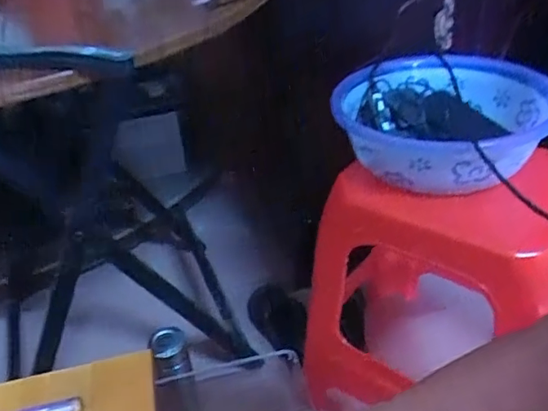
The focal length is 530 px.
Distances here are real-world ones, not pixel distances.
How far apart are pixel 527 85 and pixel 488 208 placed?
27.3 cm

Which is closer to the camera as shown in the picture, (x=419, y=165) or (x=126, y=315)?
(x=419, y=165)

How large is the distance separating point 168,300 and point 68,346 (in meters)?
0.417

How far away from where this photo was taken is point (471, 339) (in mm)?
1371

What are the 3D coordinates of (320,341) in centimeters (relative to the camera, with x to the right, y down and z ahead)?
(8.8, 26.0, 103.1)

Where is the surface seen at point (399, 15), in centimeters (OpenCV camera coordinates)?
(24.4, -36.9, 105.1)

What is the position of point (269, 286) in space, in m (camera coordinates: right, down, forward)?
(-0.012, 0.205, 1.348)

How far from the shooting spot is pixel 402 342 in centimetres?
131.9

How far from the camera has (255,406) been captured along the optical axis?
3.307 ft

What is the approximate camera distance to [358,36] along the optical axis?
40.41 inches

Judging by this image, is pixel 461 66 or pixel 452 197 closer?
pixel 452 197

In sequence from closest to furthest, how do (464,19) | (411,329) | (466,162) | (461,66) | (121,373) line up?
(121,373) < (466,162) < (461,66) < (464,19) < (411,329)

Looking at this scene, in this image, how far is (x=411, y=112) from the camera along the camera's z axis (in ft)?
2.681

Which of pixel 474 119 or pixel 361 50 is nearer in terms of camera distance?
pixel 474 119

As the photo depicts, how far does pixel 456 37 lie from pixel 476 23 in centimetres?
4.3

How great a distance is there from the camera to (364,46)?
1.061m

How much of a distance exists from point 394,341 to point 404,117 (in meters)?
0.681

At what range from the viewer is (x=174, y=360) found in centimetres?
91.8

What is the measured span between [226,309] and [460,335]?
586 mm

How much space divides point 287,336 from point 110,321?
1.406ft

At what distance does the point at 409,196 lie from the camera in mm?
741

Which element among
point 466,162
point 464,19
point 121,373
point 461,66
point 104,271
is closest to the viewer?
point 121,373

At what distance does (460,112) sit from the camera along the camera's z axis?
2.890ft
